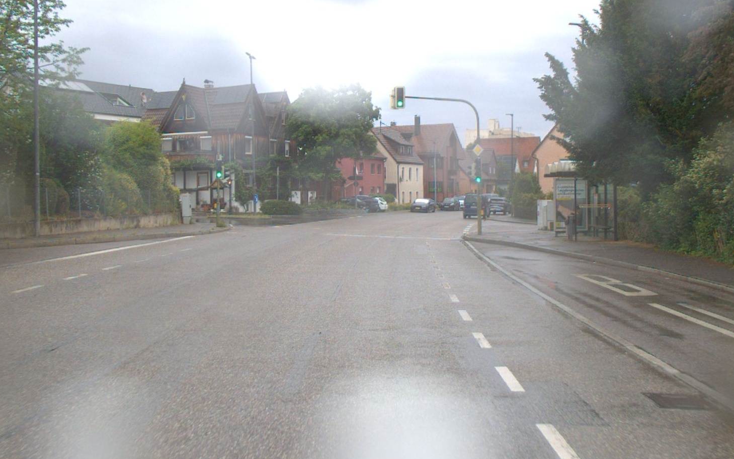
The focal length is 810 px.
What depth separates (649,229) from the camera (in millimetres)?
24915

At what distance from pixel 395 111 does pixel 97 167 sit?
14.4 m

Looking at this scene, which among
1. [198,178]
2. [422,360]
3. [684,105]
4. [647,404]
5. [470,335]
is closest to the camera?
[647,404]

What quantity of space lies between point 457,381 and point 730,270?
437 inches

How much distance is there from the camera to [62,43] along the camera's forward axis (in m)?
25.5

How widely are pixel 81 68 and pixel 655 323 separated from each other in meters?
21.2

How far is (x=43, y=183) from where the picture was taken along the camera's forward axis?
27240 millimetres

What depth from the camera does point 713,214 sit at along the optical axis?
19.6 m

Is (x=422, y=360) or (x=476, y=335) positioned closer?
(x=422, y=360)

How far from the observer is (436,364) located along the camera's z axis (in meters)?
7.99

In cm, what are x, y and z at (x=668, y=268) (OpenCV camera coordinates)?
(643, 79, 1736)

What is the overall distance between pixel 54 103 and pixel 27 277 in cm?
1684

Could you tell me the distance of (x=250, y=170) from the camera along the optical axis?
6437 cm

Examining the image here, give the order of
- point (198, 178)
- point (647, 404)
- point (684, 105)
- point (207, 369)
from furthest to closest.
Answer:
1. point (198, 178)
2. point (684, 105)
3. point (207, 369)
4. point (647, 404)

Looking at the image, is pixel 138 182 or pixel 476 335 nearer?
pixel 476 335

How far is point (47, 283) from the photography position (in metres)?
13.7

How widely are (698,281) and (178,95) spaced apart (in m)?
55.3

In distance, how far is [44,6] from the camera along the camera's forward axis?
2498 centimetres

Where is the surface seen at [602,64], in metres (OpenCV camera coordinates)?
(6.47, -4.32, 22.14)

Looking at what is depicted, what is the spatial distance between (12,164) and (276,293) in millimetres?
14737

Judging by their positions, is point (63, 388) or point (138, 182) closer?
point (63, 388)

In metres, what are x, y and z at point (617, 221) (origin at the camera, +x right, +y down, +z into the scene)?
(8.53, -0.27, 27.69)

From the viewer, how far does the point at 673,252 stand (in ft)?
69.6
